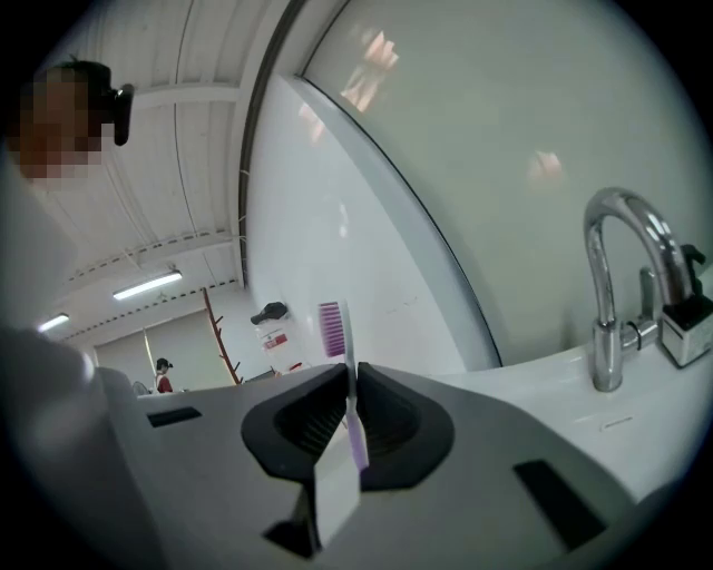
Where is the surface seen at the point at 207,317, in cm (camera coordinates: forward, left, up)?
(301.9, 334.6, -82.6)

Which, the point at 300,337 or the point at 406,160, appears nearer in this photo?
the point at 406,160

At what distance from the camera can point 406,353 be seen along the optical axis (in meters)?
0.428

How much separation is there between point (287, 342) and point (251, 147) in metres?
1.804

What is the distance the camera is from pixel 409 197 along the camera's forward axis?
0.437m

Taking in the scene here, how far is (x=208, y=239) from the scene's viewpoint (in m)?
1.947

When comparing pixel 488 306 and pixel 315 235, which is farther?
pixel 315 235

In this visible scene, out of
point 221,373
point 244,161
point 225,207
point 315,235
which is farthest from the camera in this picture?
point 221,373

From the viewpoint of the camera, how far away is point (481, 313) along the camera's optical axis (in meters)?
0.383

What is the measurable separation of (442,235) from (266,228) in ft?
3.998

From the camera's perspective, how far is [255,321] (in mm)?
1077

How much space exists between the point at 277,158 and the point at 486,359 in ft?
4.061

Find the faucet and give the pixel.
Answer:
(608, 290)

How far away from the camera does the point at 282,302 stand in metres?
1.283

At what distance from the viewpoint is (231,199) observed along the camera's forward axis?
153.1 centimetres

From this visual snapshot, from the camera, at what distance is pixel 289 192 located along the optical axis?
2.395 feet

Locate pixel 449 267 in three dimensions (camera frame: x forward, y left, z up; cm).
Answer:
(39.6, -23.7, 3.4)

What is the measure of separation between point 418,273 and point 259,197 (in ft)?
4.738
